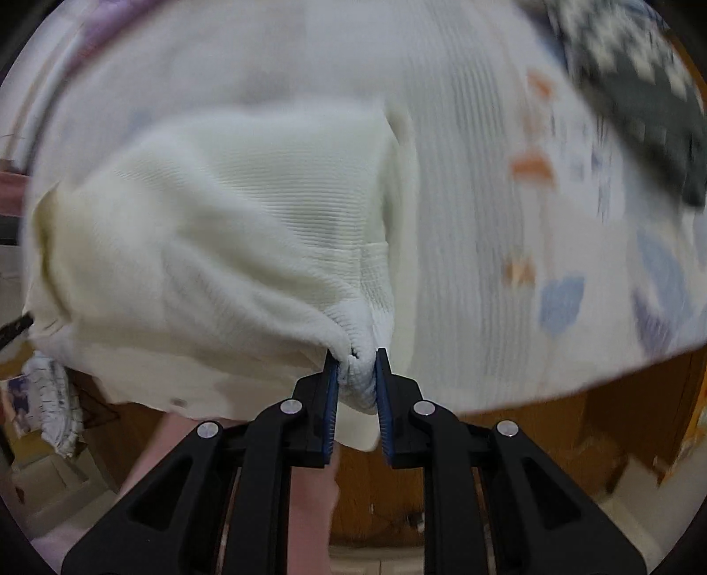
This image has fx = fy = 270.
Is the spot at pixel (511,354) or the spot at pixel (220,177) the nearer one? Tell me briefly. The spot at pixel (220,177) is the nearer one.
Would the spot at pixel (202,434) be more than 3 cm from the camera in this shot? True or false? true
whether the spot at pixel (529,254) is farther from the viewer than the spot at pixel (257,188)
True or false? true
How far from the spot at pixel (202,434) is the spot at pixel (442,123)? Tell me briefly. Estimated: 24.7 cm.
